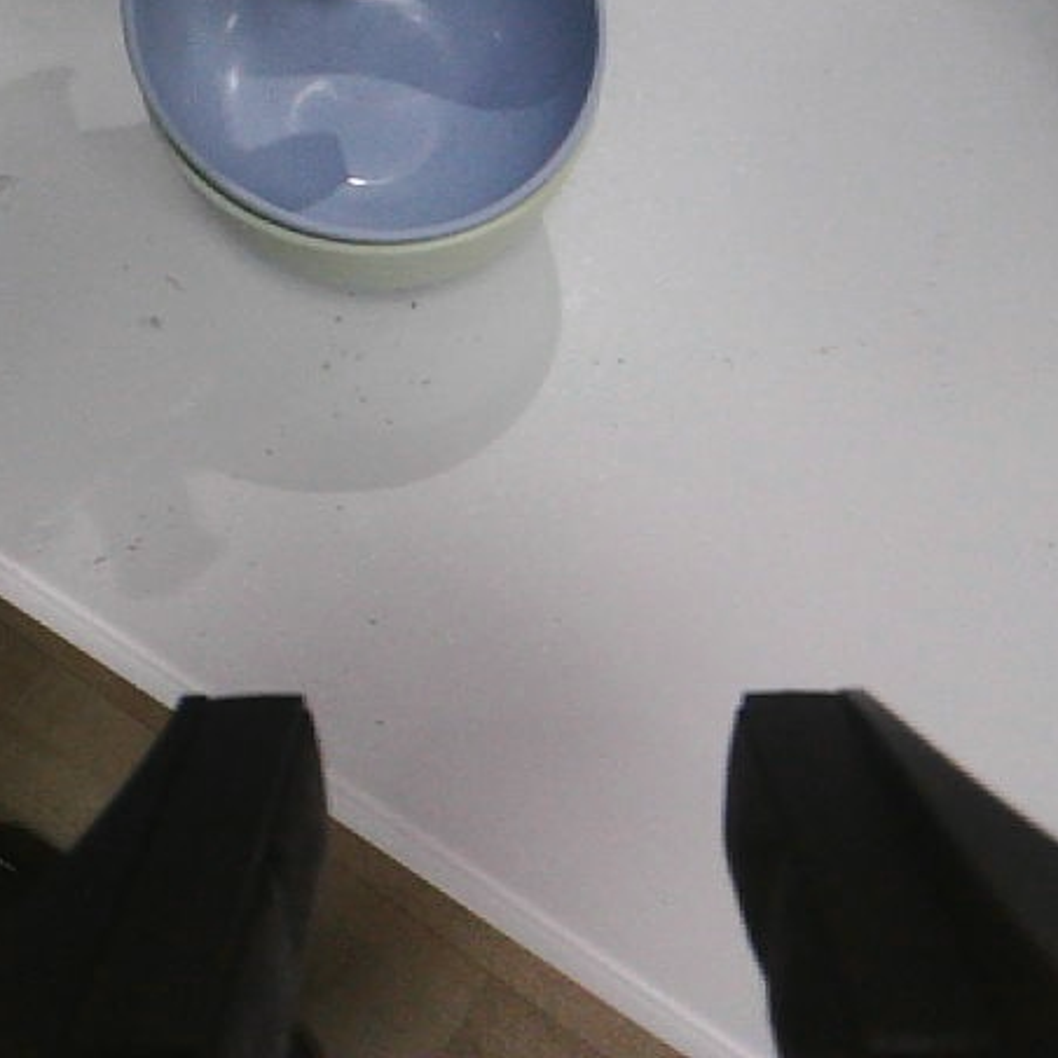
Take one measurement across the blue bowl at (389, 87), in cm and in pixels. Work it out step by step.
Physical size ≈ 12.6 cm
Edges: (143, 88), (595, 88)
Size in pixels = 595 − 143 = 452 px
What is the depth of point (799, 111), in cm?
42.1
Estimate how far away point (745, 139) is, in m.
0.413
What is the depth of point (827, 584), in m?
0.350
